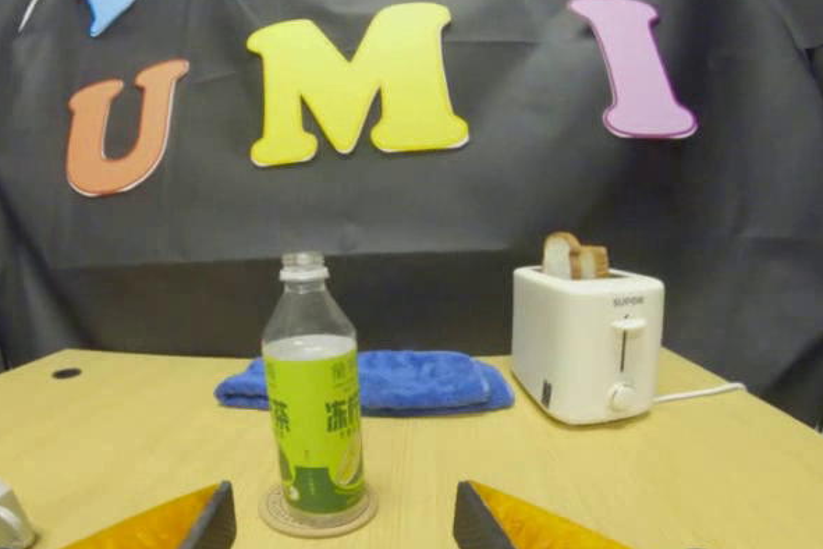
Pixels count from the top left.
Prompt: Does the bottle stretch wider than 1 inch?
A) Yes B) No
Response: A

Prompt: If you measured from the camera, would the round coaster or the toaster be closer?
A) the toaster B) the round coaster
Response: B

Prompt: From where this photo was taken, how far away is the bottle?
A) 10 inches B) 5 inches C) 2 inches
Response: A

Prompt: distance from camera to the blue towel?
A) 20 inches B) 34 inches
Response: A

